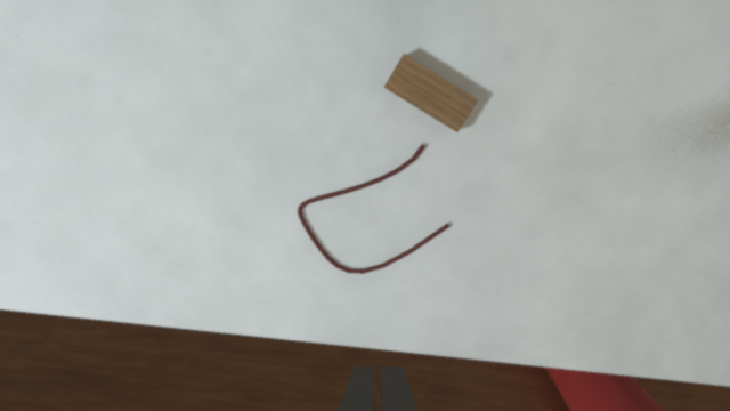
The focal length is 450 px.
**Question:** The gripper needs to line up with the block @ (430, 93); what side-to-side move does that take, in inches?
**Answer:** right 1.5 inches

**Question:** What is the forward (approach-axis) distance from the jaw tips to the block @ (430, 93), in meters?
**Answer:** 0.217 meters

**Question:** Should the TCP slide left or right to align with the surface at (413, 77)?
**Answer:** right

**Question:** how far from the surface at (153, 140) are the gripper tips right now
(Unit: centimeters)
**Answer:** 31.1 centimeters

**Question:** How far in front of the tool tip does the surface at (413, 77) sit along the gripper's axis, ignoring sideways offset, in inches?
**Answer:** 8.6 inches

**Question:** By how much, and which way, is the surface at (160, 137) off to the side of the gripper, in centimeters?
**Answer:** left 18.4 centimeters

